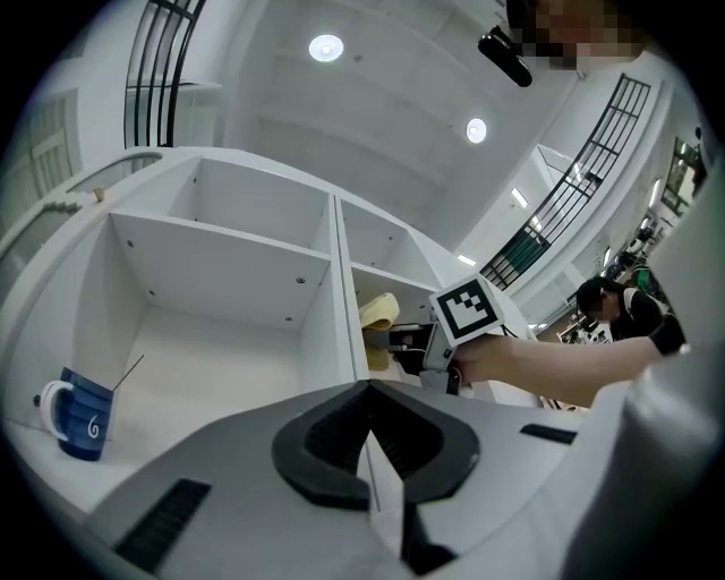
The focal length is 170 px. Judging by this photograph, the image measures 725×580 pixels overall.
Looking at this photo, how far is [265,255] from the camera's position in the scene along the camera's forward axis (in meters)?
0.23

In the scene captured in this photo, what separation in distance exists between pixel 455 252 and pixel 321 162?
3.86 metres

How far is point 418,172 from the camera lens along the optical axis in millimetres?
2901

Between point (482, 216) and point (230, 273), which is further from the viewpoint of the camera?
point (482, 216)

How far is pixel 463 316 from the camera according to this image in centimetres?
16.8

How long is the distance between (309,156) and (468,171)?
321.6cm

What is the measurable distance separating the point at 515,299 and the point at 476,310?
4.13 m

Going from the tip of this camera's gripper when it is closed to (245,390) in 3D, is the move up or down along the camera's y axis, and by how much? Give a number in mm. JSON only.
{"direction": "down", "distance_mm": 141}

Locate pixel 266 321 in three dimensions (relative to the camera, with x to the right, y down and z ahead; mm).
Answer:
(-219, 66, 349)

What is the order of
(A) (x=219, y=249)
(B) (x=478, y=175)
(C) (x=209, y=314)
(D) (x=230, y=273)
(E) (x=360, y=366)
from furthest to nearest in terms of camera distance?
(B) (x=478, y=175), (C) (x=209, y=314), (D) (x=230, y=273), (A) (x=219, y=249), (E) (x=360, y=366)

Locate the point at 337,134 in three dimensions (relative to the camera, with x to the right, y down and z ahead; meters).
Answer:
(-0.454, -2.565, 2.177)

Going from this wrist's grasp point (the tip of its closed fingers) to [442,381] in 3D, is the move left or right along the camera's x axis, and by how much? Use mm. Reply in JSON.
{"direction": "right", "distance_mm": 86}

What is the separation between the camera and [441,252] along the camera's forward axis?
1441mm

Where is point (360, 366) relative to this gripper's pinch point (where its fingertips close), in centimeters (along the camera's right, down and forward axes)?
(-1.2, 2.6, 6.2)

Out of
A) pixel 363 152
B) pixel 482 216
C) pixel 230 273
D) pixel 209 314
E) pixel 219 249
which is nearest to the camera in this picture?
pixel 219 249

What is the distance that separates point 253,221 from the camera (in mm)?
449

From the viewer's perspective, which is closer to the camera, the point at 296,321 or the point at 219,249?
the point at 219,249

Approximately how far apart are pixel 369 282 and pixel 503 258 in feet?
14.76

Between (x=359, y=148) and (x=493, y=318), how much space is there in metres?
3.40

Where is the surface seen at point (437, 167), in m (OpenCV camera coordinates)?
(1.461, -2.508, 2.833)

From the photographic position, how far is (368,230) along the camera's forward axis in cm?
55.6

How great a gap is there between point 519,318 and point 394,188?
3.09 metres

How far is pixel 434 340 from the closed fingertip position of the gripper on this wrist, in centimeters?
10.2

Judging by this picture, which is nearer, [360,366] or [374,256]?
[360,366]

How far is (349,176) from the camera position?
9.193ft

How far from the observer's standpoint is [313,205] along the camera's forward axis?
0.46m

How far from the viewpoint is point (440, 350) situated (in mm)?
176
